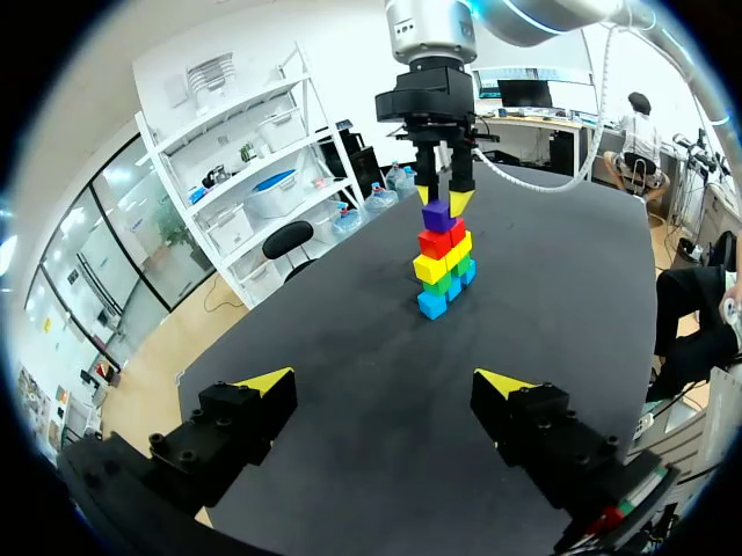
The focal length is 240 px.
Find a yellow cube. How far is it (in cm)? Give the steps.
Location: (429, 269)
Endpoints: (414, 268), (447, 272)
Apparent size = sqrt((447 - 414)^2 + (272 - 268)^2) = 33 px
Actual size ≈ 4.4 cm
Distance = focal length * actual size / apparent size = 240 * 4.4 / 33 = 32.0 cm
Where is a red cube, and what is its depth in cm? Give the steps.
Location: (434, 243)
Endpoints: (420, 244), (450, 244)
Apparent size = 450 - 420 = 30 px
Actual size ≈ 3.9 cm
Distance = focal length * actual size / apparent size = 240 * 3.9 / 30 = 31.2 cm
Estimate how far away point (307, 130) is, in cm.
158.6
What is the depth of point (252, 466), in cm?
23.4
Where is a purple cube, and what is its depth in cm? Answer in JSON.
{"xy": [436, 214], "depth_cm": 27.7}
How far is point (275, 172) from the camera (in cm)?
166.1
